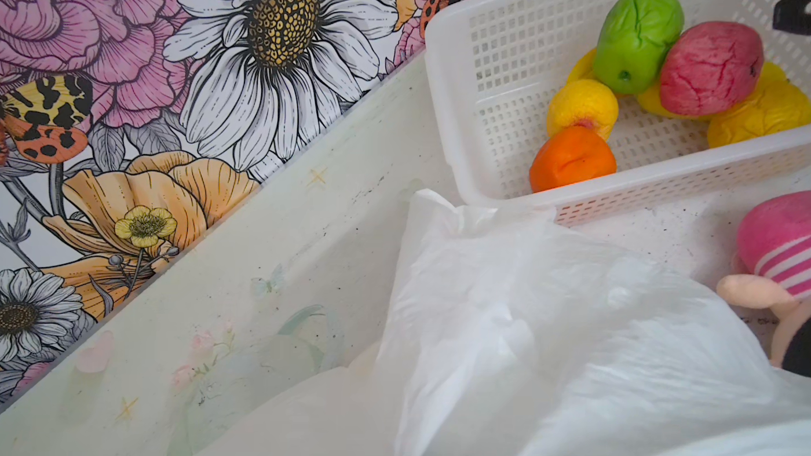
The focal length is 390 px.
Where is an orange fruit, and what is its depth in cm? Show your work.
Pixel: (577, 156)
Opposite edges: (532, 164), (607, 146)
Apparent span = √((607 − 532)² + (164 − 146)²) = 77 px
True span ≈ 6.5 cm
Distance from the camera = focal length × true span / apparent span = 390 × 6.5 / 77 = 32.9 cm
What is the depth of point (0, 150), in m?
0.366
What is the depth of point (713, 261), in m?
0.345
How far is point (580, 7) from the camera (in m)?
0.420
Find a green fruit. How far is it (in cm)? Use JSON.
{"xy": [642, 25], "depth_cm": 33.8}
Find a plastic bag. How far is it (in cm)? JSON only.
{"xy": [612, 445], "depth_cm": 7.3}
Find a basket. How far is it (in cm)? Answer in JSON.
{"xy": [507, 42], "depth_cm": 44.1}
